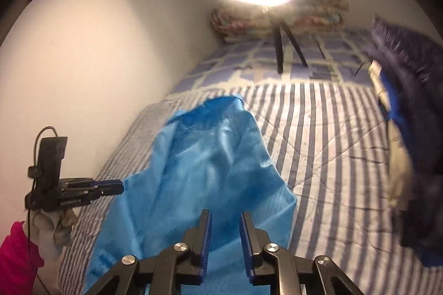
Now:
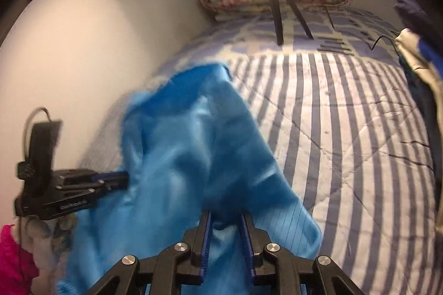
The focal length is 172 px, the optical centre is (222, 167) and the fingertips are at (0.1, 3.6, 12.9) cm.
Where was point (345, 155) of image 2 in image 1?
[316, 157]
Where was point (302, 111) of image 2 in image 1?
[290, 129]
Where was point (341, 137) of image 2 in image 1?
[315, 146]
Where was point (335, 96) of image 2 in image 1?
[315, 118]
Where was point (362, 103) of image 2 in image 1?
[335, 122]
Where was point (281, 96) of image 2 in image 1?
[277, 118]
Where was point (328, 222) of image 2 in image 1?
[302, 196]
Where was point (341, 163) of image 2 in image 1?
[313, 162]
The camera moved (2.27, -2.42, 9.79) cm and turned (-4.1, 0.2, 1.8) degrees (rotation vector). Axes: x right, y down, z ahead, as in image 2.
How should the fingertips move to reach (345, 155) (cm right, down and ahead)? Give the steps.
Match in image 1: (316, 157)
Lens distortion: too large to triangulate
Depth by eye ≈ 13.6 cm
Right of the camera ≈ 12.0 cm
Down from the camera ≈ -1.1 cm
Offset = (right, down, depth) - fingertips = (12.0, -1.1, 13.6) - (0.1, 3.6, 12.9) = (11.9, -4.7, 0.7) cm
Between the fingers? no
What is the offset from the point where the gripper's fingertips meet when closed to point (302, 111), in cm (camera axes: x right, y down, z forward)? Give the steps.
Match in image 1: (290, 129)
Lens distortion: too large to triangulate
Depth by eye ≈ 17.9 cm
Right of the camera ≈ 9.4 cm
Down from the camera ≈ -6.7 cm
Offset = (right, down, depth) - fingertips = (9.4, -6.7, 17.9) - (0.1, 3.6, 12.9) = (9.3, -10.3, 5.0) cm
Between the fingers? no
